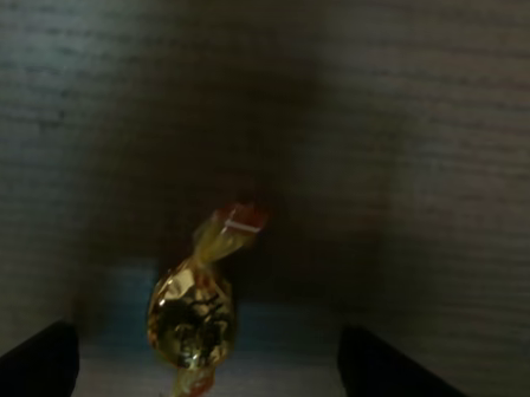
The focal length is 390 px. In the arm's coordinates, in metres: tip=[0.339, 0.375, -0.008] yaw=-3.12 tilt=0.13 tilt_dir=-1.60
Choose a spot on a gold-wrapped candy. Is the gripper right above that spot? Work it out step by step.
Gold-wrapped candy: pixel (189, 314)
Where the gripper would land: (214, 325)
Offset right in the image ≈ -0.006 m
Offset up in the image ≈ 0.011 m
Image right, in the arm's axes = (cos(yaw), sin(yaw)) = (cos(-3.12), sin(-3.12)) = (-1.000, -0.022)
Image up, in the arm's axes = (-sin(yaw), cos(yaw)) = (0.022, -1.000)
Move = offset right * image right + offset up * image up = -0.006 * (-1.000, -0.022) + 0.011 * (0.022, -1.000) = (0.006, -0.011) m
New position = tip + move = (0.339, 0.375) + (0.006, -0.011) = (0.345, 0.364) m
Length of the move = sqrt(0.006^2 + (-0.011)^2) = 0.013 m
Lined up (within 0.02 m)? 0.013 < 0.02, so yes
